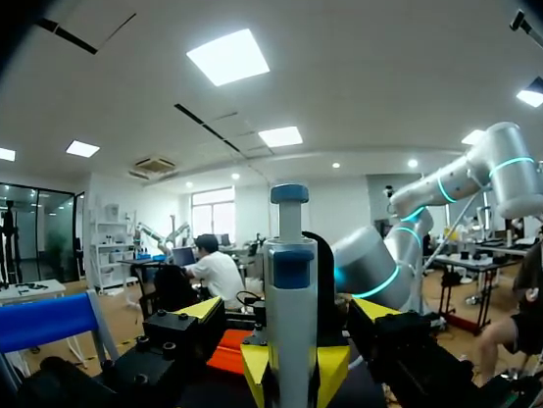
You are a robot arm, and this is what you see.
Need to know the nearer one: the spot at (264, 142) or the spot at (234, 277).
the spot at (234, 277)
Please report the distance between the lens and the spot at (352, 126). Use centimetres.
roughly 283 centimetres
For this image, determine the depth of the spot at (274, 63). Use centimetres.
roughly 164 centimetres
Judging from the image, how far is the spot at (118, 144) from the spot at (274, 63) in centimetres?
roughly 270 centimetres
